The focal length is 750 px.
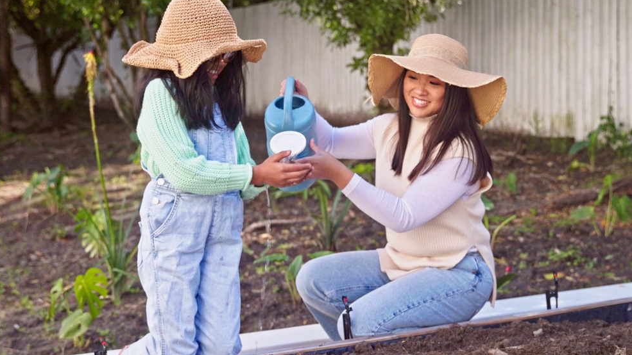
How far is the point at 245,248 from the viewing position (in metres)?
4.53

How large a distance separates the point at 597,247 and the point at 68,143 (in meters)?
8.03

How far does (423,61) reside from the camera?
253 centimetres

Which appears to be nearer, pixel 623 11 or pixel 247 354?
pixel 247 354

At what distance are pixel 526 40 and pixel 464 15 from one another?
118 centimetres

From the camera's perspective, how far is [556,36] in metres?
8.72

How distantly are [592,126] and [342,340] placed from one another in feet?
21.9

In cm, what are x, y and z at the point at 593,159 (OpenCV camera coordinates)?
(253, -17, 675)

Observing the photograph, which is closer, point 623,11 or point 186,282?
point 186,282

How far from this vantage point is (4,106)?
11.4 m

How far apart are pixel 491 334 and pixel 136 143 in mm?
6852

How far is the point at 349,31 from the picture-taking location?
7397 mm

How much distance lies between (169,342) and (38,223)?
3.92m

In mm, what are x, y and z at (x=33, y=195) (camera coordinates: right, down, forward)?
(-2522, 156, 6810)

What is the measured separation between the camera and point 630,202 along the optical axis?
447 cm

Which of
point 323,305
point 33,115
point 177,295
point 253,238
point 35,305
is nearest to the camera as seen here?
point 177,295

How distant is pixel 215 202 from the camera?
230 centimetres

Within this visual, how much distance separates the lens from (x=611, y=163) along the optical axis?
7.12m

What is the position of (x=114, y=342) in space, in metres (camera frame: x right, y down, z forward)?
(-0.90, 0.73, 3.39)

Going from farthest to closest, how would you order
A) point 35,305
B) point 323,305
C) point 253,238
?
point 253,238 > point 35,305 > point 323,305

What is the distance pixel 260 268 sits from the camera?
4.26 metres

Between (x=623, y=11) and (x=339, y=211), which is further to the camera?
(x=623, y=11)

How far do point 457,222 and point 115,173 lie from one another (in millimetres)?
5983
